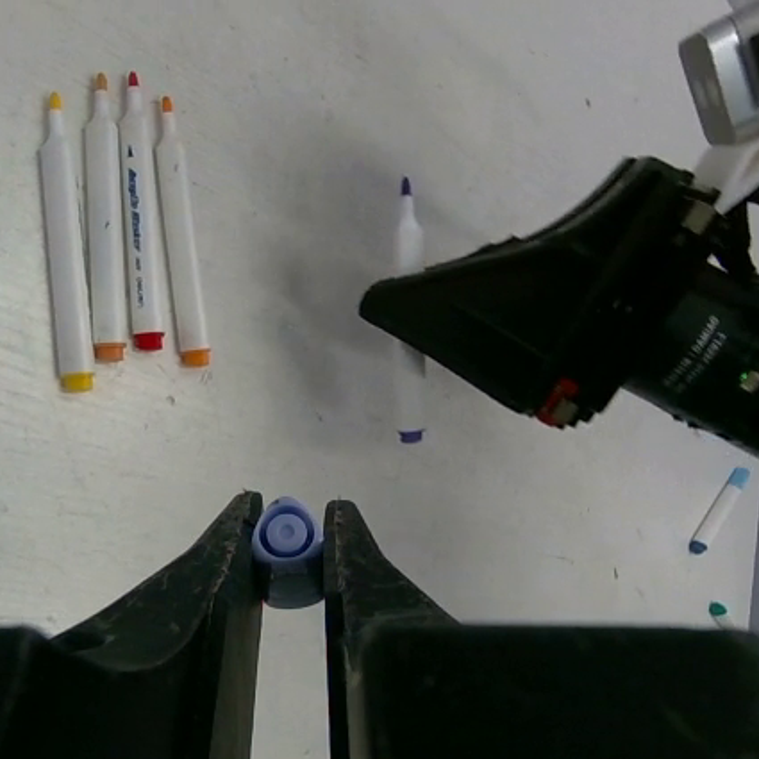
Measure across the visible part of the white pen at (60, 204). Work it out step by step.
Real size ~ 11.3 cm
Edges: (51, 95), (78, 392)
Size in the image = sqrt((78 - 51)**2 + (392 - 95)**2) = 298 px
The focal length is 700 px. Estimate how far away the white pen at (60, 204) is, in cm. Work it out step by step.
Distance = focal length * real size / size in the image = 700 * 11.3 / 298 = 26.5 cm
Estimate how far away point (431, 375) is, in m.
0.402
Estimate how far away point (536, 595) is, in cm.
46.9
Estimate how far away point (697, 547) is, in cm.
61.0
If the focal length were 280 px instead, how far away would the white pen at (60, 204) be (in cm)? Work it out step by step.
Distance = focal length * real size / size in the image = 280 * 11.3 / 298 = 10.6 cm
